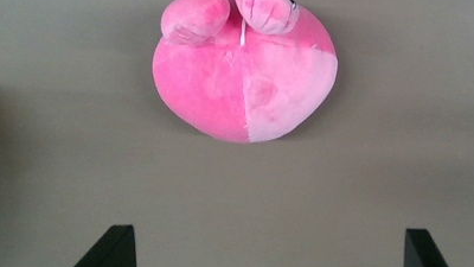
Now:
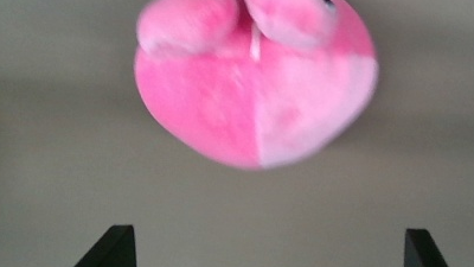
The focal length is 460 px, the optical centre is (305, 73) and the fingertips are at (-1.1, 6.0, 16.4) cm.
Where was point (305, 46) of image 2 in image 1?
[276, 31]
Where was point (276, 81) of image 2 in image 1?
[258, 62]
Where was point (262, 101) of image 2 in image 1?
[248, 75]
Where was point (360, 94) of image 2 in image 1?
[324, 81]
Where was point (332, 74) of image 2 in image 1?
[300, 59]
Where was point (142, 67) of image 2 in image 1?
[159, 61]
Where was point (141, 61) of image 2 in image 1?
[158, 56]
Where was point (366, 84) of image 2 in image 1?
[329, 75]
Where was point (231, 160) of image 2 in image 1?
[225, 134]
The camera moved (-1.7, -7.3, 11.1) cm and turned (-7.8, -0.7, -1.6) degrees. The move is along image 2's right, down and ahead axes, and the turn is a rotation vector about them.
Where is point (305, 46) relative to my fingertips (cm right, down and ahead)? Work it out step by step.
In image 1: (276, 31)
Lens distortion: small
With the camera's turn undone = (276, 31) rotated by (7.8, 0.7, 1.6) degrees = (283, -34)
Shift in y = -34 - 46 = -80 px
Pixels from centre = -34 - 73 = -107 px
Depth = (focal length * move down - pixels from centre * move ahead) / shift = (460 * (-7.3) - (-107) * 11.1) / (-80) = (-3358 - (-1187.7)) / (-80) = -2170.3 / (-80) = 27.1 cm
Right of the camera = (x - centre x) * depth / focal length = (305 - 305) * 27.1 / 460 = 0.0 cm
Down from the camera = (y - centre y) * depth / focal length = (46 - 73) * 27.1 / 460 = -1.6 cm
Offset = (right, down, depth) - fingertips = (0.0, -1.6, 27.1) - (-1.1, 6.0, 16.4) = (1.1, -7.6, 10.7) cm
Would closing now pinch that exact spot? no
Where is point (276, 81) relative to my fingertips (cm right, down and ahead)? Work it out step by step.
In image 1: (258, 62)
Lens distortion: small
With the camera's turn undone = (258, 62) rotated by (7.8, 0.7, 1.6) degrees = (264, -2)
Shift in y = -2 - 81 = -83 px
Pixels from centre = -2 - 73 = -75 px
Depth = (focal length * move down - pixels from centre * move ahead) / shift = (460 * (-7.3) - (-75) * 11.1) / (-83) = (-3358 - (-832.5)) / (-83) = -2525.5 / (-83) = 30.4 cm
Right of the camera = (x - centre x) * depth / focal length = (276 - 305) * 30.4 / 460 = -1.9 cm
Down from the camera = (y - centre y) * depth / focal length = (81 - 73) * 30.4 / 460 = 0.5 cm
Offset = (right, down, depth) - fingertips = (-1.9, 0.5, 30.4) - (-1.1, 6.0, 16.4) = (-0.8, -5.5, 14.0) cm
Would closing now pinch that exact spot? no
